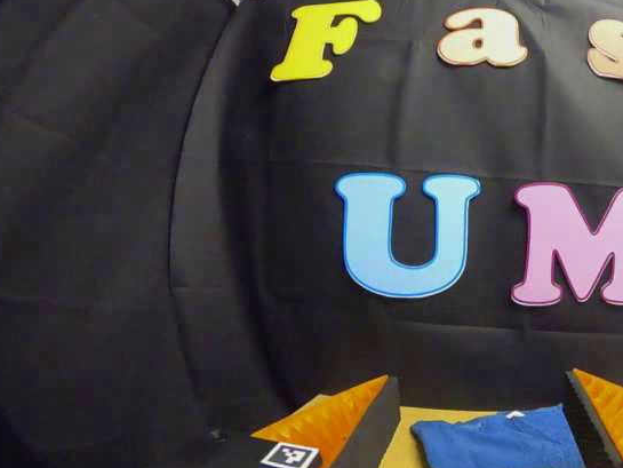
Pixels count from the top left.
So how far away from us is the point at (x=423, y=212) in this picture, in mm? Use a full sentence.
The point at (x=423, y=212) appears at a camera distance of 787 millimeters.
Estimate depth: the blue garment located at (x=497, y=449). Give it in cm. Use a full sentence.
From the viewpoint of this photo, the blue garment located at (x=497, y=449) is 48.6 centimeters away.
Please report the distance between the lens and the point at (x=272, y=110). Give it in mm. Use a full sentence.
From the lens, the point at (x=272, y=110) is about 973 millimeters away.
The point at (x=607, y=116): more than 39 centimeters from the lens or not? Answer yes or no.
yes
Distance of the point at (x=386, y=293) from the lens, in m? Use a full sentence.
The z-distance from the camera to the point at (x=386, y=293) is 0.808 meters.
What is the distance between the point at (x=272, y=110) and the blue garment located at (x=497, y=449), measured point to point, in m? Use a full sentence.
The actual distance between the point at (x=272, y=110) and the blue garment located at (x=497, y=449) is close to 1.039 meters.
